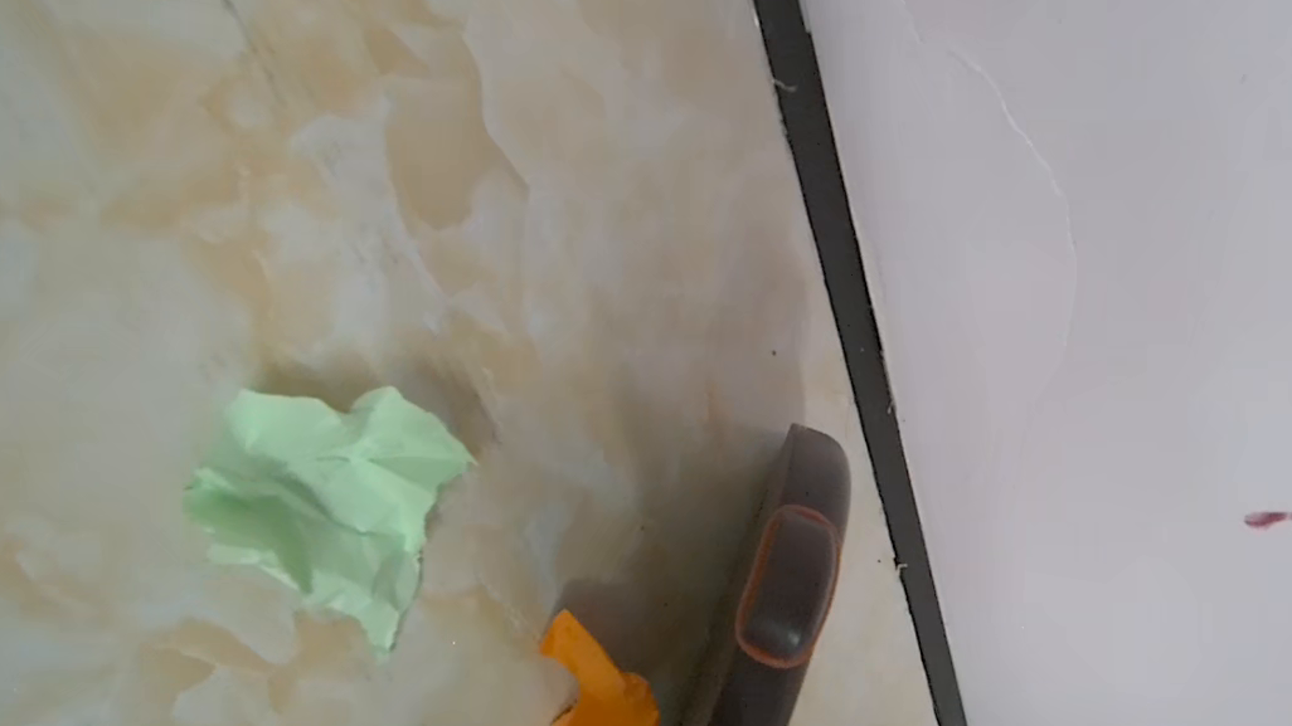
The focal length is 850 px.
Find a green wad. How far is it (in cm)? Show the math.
Pixel: (334, 501)
Opposite edges: (219, 440), (424, 541)
Size in pixels = √((424 − 219)² + (541 − 440)²) = 229 px
True size ≈ 4.5 cm
Distance from the camera = focal length × true size ÷ size in pixels = 850 × 4.5 ÷ 229 = 16.7 cm
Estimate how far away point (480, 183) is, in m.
0.183
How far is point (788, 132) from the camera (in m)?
0.252
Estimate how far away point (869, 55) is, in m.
0.269
